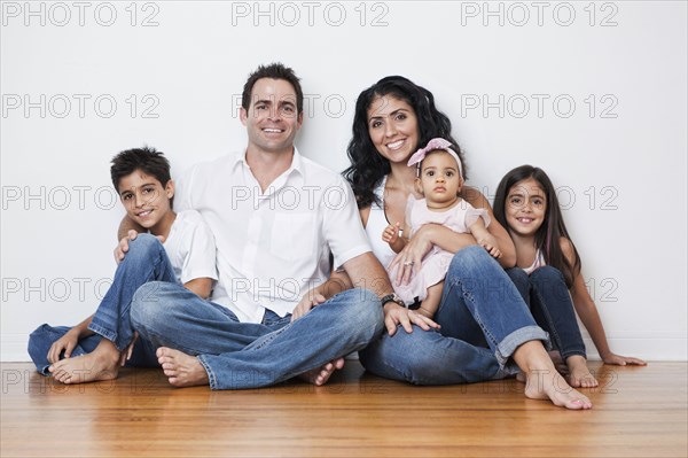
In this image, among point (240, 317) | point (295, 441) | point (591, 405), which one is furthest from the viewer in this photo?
point (240, 317)

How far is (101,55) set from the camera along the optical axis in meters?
2.83

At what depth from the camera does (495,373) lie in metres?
2.29

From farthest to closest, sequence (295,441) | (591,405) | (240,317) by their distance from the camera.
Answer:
(240,317)
(591,405)
(295,441)

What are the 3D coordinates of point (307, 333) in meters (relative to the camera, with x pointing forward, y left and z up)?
(2.14, 0.10, -0.30)

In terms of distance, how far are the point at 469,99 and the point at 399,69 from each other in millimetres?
287

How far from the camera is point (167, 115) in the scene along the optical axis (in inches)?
111

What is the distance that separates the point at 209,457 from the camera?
1472 millimetres

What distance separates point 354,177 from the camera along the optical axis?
2.73 m

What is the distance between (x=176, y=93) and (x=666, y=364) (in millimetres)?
2062

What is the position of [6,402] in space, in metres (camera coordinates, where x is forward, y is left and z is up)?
(2.02, 0.90, -0.46)

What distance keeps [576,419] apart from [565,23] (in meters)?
1.66

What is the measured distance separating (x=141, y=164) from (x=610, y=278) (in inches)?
70.2

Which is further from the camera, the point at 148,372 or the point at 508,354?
the point at 148,372

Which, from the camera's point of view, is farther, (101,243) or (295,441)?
(101,243)

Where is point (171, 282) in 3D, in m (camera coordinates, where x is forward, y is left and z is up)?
(2.29, 0.52, -0.16)

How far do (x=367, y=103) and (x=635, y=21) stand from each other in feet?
3.58

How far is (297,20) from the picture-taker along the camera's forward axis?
9.28 ft

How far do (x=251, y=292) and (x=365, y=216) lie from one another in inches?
19.2

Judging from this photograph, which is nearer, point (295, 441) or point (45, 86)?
point (295, 441)

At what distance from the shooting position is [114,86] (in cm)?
283

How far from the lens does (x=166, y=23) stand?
9.27 ft

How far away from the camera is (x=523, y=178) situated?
8.97 ft
